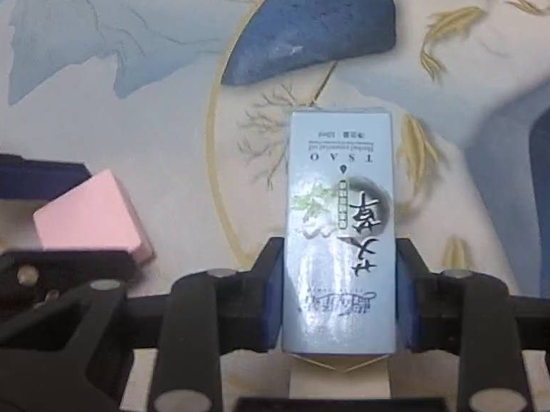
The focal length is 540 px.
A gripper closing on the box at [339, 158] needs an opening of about 2.7 centimeters.
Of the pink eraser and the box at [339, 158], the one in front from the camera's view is the box.
